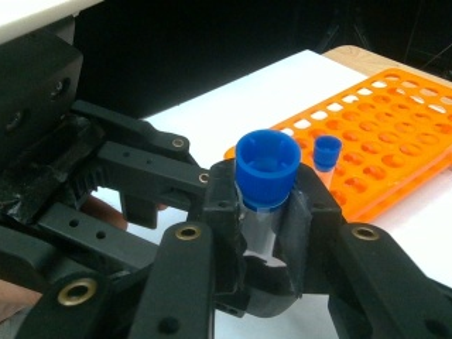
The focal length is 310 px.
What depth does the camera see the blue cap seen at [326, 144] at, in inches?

About 7.2 in

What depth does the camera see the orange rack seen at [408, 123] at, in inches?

About 11.4 in

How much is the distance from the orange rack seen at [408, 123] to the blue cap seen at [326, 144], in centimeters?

About 15.6 cm

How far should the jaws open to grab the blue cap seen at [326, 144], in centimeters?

About 1.4 cm

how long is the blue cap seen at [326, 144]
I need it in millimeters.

About 20 mm

